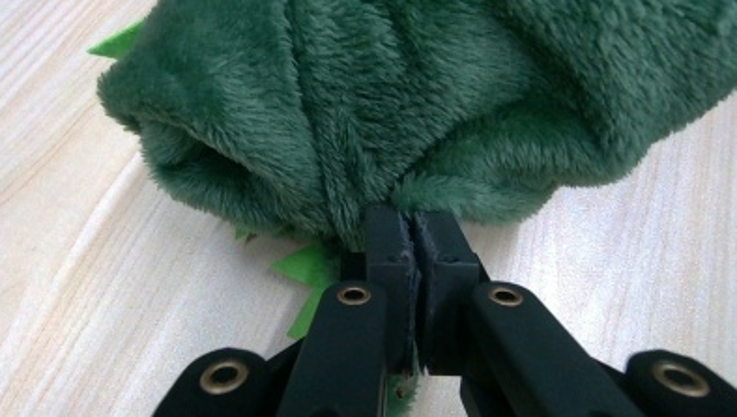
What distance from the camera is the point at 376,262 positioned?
74 mm

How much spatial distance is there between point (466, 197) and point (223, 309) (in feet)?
0.28

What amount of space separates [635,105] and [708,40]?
13 millimetres

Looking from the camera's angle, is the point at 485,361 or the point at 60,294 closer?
the point at 485,361

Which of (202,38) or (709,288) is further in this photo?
(709,288)

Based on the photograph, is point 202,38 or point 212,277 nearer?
point 202,38

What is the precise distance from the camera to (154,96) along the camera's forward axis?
0.240 ft

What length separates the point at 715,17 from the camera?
0.06m

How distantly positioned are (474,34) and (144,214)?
0.402 feet

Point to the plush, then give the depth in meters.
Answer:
(440, 94), 0.075 meters

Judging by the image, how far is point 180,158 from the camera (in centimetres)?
8.7

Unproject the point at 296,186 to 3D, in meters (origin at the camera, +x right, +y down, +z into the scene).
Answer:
(-0.015, -0.005, 0.084)

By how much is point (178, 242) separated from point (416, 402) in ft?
0.30

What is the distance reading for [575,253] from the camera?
5.30 inches

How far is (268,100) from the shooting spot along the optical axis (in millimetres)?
75

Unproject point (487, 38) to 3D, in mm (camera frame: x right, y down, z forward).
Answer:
(21, -30, 70)

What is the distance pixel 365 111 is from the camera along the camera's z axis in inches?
3.11

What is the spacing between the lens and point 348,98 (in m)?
0.08
